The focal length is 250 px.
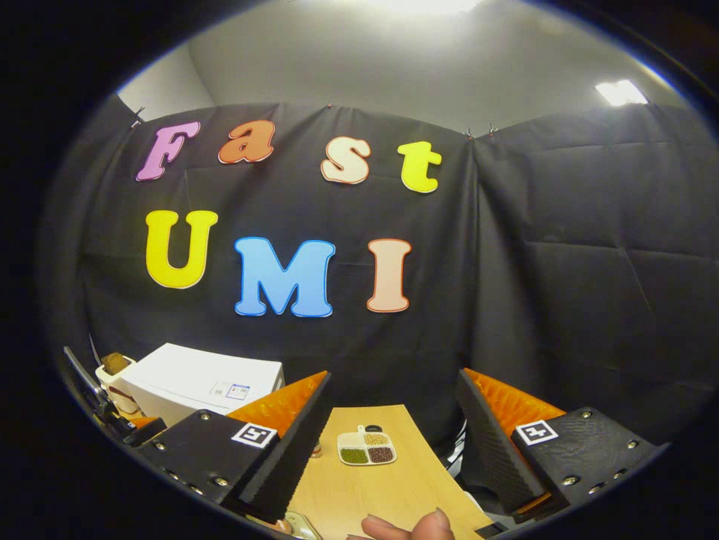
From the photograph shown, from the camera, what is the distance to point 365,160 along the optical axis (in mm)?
805

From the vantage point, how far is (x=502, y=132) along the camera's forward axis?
2.529ft

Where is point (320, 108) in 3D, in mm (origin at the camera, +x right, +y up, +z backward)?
(-196, 758, -776)

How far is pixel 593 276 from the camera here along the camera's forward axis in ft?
1.42

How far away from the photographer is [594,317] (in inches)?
16.24

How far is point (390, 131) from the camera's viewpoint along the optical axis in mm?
844

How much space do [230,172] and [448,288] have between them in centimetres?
92.3

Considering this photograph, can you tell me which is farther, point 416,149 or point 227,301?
point 416,149

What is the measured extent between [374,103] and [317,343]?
1.21m

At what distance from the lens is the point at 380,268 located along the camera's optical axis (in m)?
0.79

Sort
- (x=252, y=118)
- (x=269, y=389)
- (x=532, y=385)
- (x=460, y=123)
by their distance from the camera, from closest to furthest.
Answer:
(x=269, y=389)
(x=532, y=385)
(x=252, y=118)
(x=460, y=123)

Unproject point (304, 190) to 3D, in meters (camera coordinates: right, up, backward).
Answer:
(-0.189, 0.294, -0.743)

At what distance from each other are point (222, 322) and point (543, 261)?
104.0cm

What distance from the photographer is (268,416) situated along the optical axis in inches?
3.45

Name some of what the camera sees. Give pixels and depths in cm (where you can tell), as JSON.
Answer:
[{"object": "table", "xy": [370, 491]}, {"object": "dish", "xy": [366, 448], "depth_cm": 47.1}, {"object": "microwave", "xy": [198, 386]}]

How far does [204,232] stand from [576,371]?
1.26 m

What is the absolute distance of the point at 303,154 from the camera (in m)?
0.75

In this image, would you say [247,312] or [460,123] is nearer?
[247,312]
